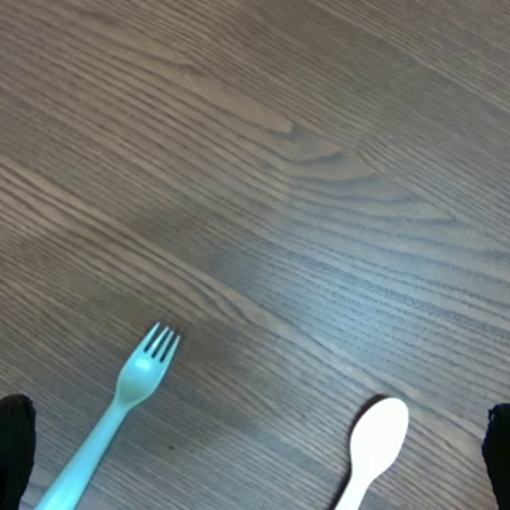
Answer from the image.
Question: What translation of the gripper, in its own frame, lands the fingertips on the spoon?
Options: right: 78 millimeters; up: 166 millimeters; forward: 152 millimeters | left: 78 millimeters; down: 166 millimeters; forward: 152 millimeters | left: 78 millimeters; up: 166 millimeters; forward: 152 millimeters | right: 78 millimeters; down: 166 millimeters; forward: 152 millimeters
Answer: right: 78 millimeters; down: 166 millimeters; forward: 152 millimeters

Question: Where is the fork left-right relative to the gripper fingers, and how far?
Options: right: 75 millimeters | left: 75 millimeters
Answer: left: 75 millimeters

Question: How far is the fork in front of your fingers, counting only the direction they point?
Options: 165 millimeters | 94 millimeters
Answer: 165 millimeters

